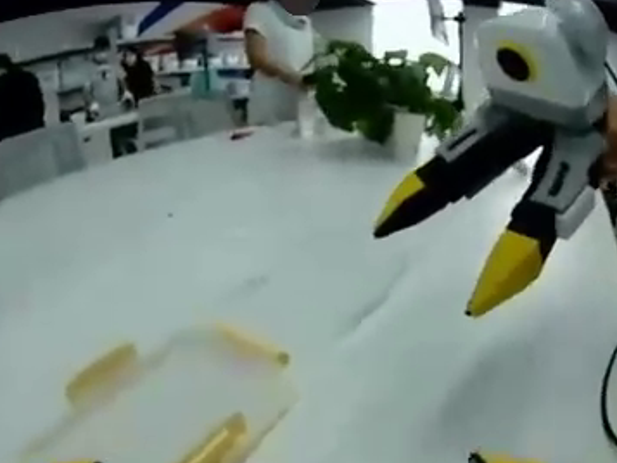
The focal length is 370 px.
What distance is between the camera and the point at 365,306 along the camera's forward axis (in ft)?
1.01

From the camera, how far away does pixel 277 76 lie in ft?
5.08

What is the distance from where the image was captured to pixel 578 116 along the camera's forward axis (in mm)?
161

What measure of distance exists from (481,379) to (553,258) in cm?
28.1

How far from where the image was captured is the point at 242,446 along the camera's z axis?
0.17 metres

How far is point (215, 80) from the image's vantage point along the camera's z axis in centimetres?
412.2

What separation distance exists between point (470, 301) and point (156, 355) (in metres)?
0.22

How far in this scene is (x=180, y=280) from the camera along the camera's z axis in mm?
343

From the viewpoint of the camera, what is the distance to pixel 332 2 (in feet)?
18.27

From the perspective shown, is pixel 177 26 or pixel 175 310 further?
pixel 177 26

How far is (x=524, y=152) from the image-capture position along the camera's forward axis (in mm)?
224

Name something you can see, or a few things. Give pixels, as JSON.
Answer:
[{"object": "clear container", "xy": [166, 422]}]

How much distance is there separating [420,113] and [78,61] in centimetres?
461.2

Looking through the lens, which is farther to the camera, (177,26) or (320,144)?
(177,26)

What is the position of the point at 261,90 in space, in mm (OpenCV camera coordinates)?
(-205, -660, 1611)

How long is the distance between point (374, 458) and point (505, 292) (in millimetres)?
114

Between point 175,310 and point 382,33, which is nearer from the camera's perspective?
point 175,310

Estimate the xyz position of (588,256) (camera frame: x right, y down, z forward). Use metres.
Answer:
(0.410, 0.016, 0.422)
